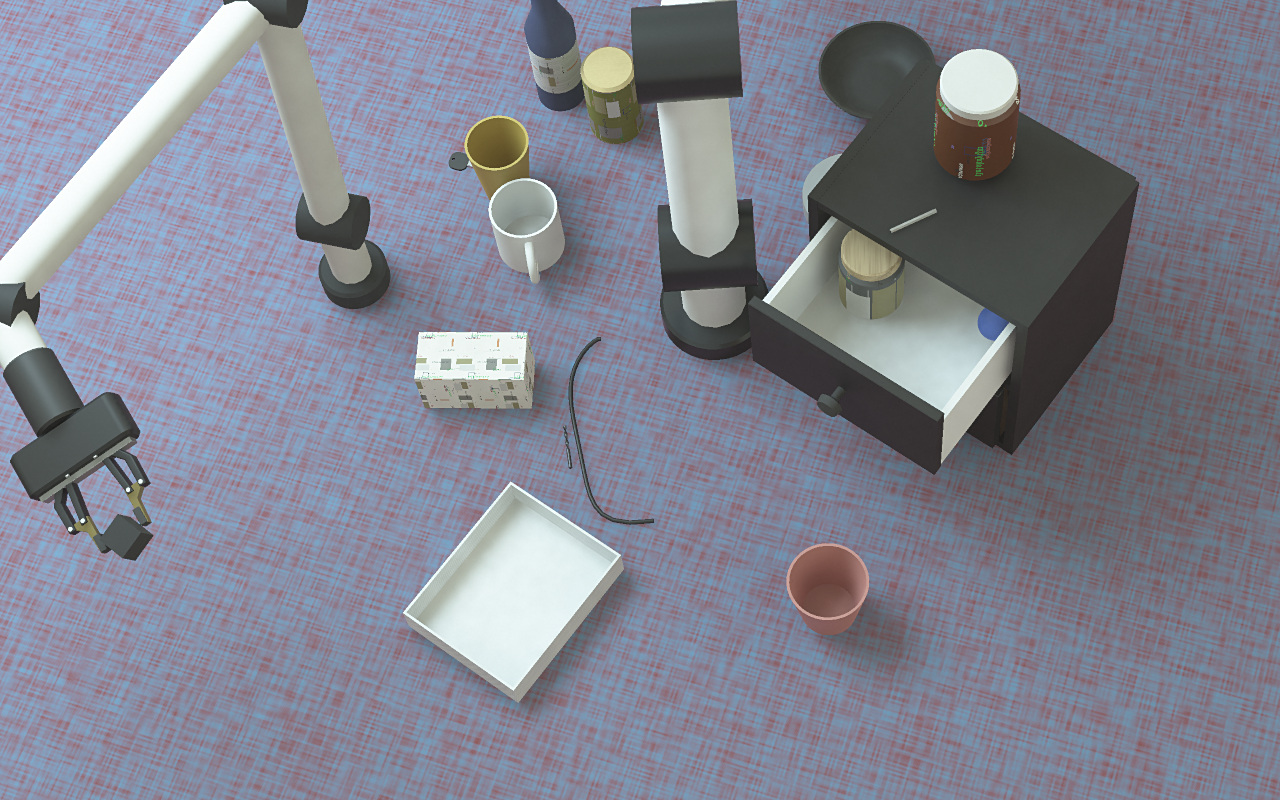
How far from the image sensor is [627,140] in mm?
2963

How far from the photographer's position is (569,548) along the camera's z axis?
2734mm

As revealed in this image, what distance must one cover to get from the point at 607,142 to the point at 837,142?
0.28m

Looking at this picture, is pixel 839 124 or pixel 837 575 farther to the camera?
pixel 839 124

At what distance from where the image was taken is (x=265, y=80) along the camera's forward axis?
3.06 metres

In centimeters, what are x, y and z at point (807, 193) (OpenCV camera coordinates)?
(20.0, -24.6, 288.9)

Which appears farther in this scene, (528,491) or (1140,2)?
(1140,2)

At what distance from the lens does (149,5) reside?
3.12m

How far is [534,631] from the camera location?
2693mm

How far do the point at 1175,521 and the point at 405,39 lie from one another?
1133 millimetres

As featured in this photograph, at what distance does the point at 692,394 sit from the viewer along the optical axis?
281.0 cm

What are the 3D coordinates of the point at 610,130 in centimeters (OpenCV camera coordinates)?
(-3.6, -32.7, 293.8)

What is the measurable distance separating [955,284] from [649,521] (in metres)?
0.47

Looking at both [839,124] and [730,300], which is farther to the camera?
[839,124]

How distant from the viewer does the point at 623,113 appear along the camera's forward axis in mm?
2910

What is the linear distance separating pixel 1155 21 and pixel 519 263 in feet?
2.76

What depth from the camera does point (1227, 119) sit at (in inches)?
114.73
